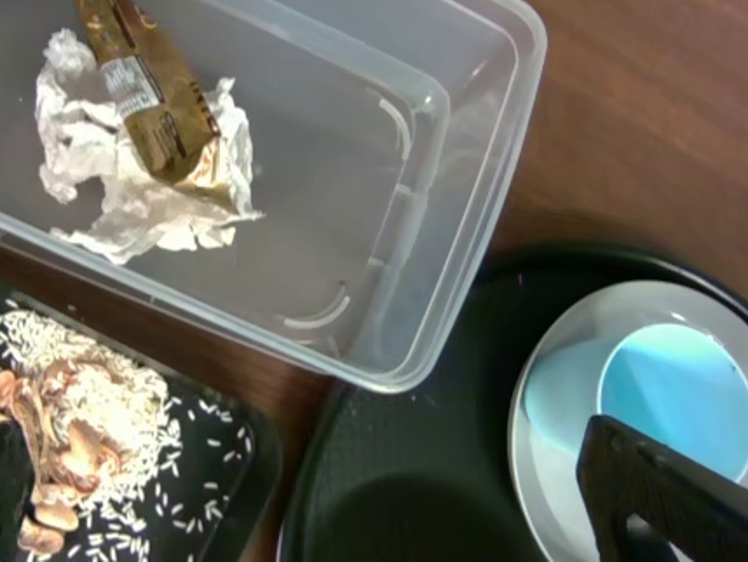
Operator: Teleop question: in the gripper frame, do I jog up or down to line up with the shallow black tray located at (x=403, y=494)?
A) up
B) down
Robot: B
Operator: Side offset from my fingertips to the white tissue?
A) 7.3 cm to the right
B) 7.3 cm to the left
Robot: B
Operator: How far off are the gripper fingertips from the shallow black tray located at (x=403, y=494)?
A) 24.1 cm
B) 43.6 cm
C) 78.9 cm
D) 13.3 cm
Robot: A
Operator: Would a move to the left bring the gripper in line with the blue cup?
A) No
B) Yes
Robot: A
